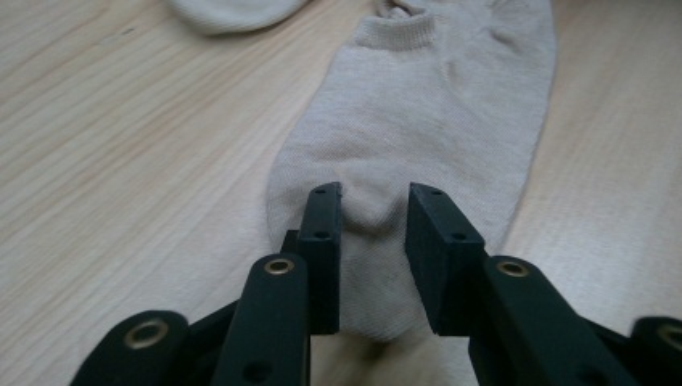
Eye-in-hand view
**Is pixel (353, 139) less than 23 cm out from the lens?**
yes

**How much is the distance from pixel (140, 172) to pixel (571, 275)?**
about 15.0 cm

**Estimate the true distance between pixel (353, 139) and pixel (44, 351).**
about 11.0 cm

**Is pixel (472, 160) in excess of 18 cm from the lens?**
no

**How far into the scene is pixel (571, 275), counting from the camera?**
about 10.9 cm

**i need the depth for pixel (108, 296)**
about 10.6 cm

